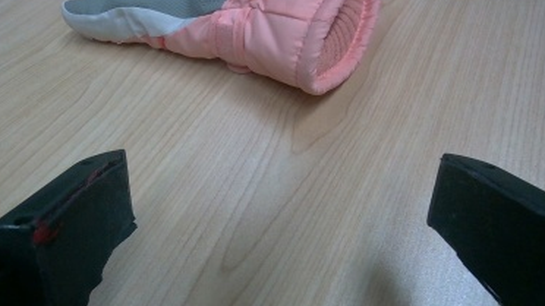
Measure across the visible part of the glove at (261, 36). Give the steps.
Actual span ≈ 17.4 cm
Edge pixels: (88, 36), (368, 36)
Span in the image = 368 − 88 = 280 px
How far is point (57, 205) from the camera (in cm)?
6.2
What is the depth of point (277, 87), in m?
0.172
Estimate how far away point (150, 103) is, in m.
0.175
